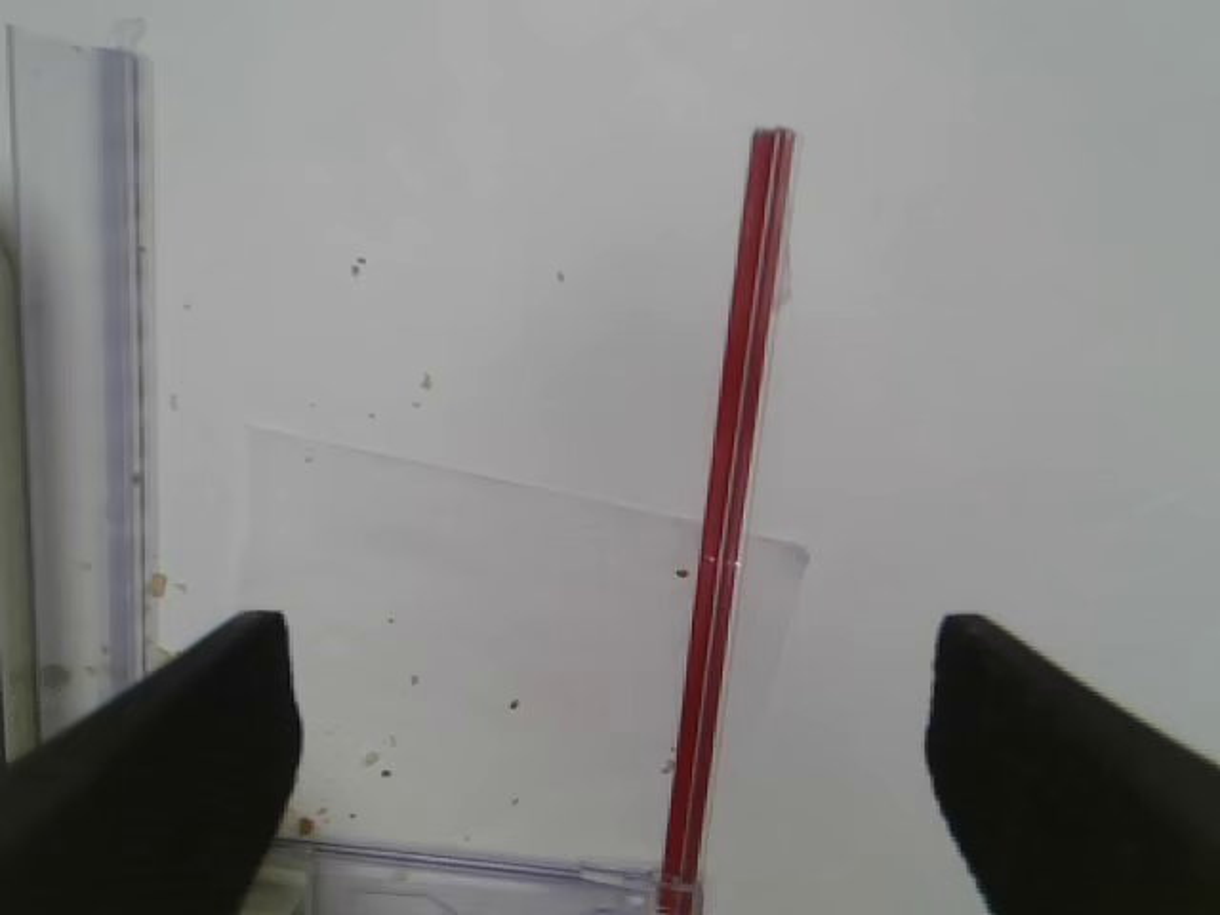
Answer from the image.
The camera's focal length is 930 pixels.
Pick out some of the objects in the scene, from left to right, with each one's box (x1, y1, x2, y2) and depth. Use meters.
clear plastic strip: [8, 29, 151, 736], 0.238 m
clear plastic sheet: [242, 429, 806, 865], 0.267 m
red plastic strip: [663, 130, 795, 883], 0.236 m

